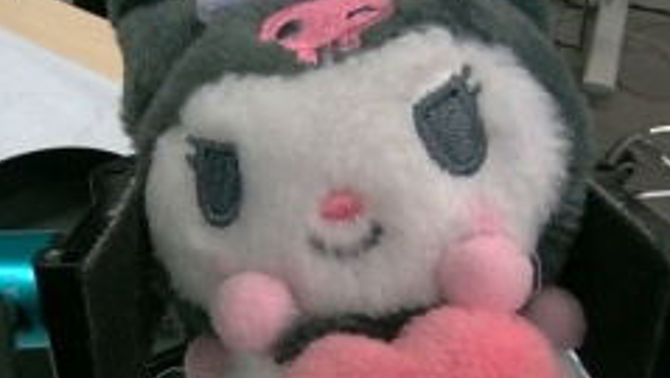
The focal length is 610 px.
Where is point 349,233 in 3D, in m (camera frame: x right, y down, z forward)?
(0.002, 0.006, 0.077)

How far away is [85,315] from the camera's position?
0.07m

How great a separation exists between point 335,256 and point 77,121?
0.39 metres

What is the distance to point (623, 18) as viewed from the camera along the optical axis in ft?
5.30

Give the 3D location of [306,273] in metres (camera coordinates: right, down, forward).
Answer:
(-0.004, 0.011, 0.078)

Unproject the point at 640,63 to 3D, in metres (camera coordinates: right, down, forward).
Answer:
(0.768, -0.315, 1.596)

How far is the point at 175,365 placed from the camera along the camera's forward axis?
29.3 cm

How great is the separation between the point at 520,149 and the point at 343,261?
2.8cm

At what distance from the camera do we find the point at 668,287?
7.4 centimetres

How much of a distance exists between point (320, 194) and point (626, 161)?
52.76 inches

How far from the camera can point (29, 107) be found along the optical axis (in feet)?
1.40

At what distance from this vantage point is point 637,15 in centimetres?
175.3

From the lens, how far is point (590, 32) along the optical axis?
1.67m

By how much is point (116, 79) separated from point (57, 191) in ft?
0.41

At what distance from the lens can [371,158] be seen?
7.7 cm

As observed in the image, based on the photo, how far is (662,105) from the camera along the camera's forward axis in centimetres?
148.6

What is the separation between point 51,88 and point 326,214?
42.8cm
